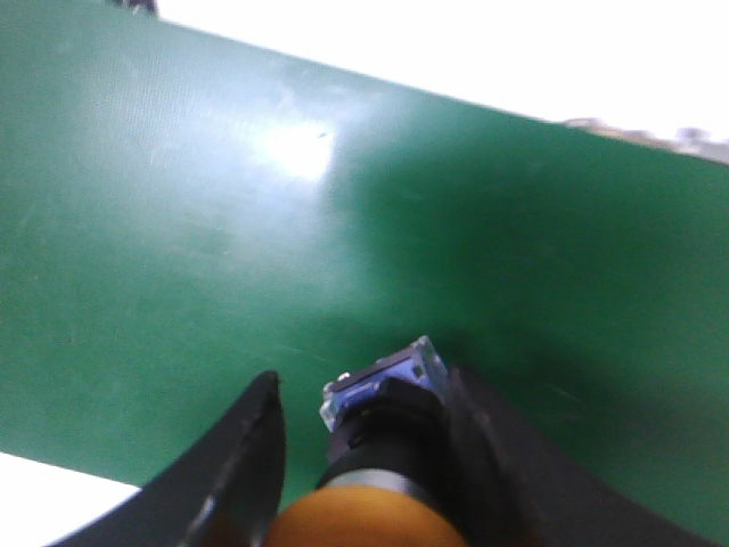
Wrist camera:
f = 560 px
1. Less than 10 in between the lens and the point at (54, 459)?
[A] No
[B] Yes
B
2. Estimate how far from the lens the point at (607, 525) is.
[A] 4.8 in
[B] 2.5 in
B
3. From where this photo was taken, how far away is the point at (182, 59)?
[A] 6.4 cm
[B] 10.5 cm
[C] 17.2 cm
C
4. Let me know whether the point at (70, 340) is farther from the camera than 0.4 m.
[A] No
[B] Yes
A
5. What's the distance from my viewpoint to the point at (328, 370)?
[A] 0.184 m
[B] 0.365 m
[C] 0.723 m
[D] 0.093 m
A
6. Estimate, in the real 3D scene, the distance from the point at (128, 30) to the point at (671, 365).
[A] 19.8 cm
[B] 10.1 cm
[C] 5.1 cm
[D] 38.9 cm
A
